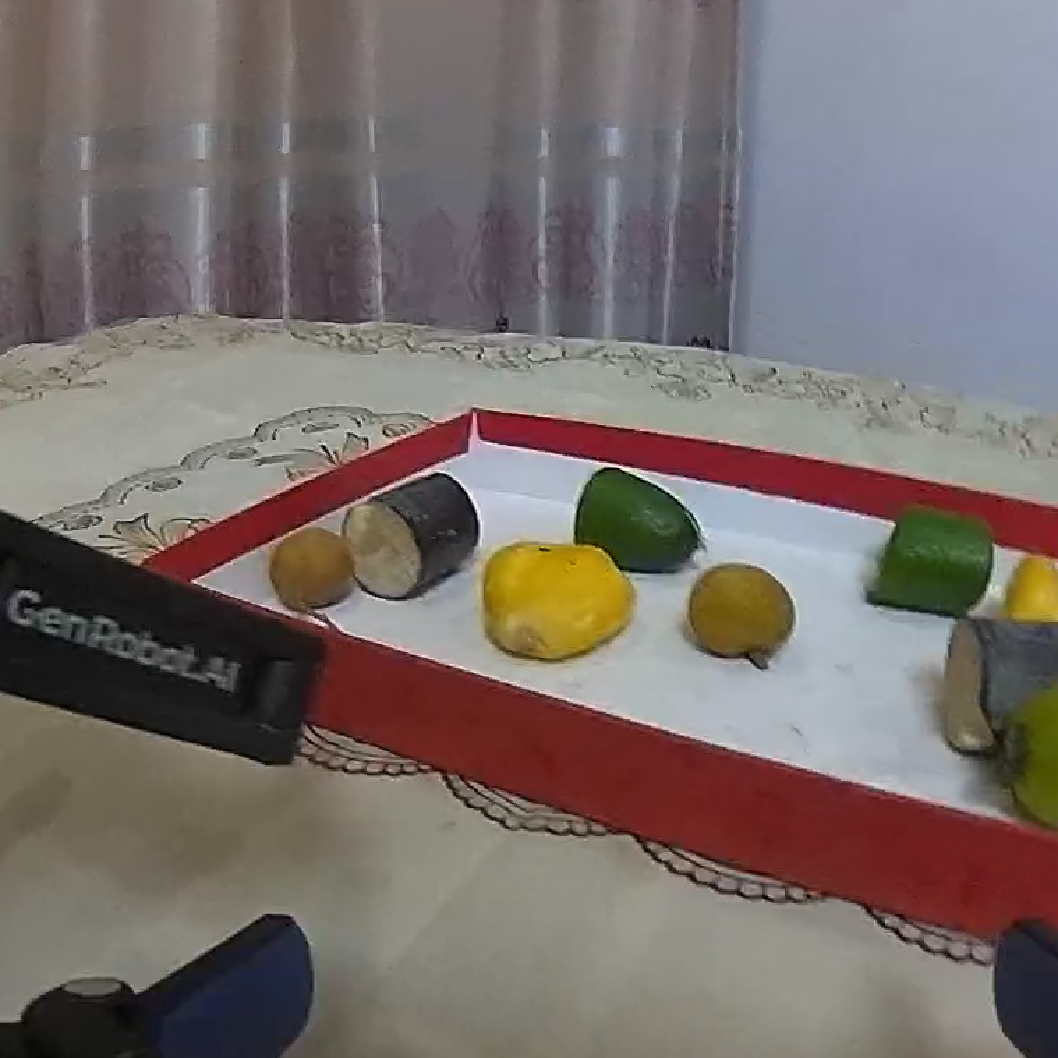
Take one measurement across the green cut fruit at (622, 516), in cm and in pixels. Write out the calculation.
Physical span ≈ 4.3 cm
Opposite edges: (579, 492), (691, 556)
Span in the image = sqrt((691 - 579)^2 + (556 - 492)^2) = 129 px
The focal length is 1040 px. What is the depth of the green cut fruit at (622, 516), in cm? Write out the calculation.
Depth = focal length * physical span / span in the image = 1040 * 4.3 / 129 = 34.7 cm
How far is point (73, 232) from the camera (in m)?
0.89
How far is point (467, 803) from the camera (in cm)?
24.7
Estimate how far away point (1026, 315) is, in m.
1.16
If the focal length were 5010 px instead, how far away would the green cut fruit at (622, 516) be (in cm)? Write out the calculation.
Depth = focal length * physical span / span in the image = 5010 * 4.3 / 129 = 167.0 cm
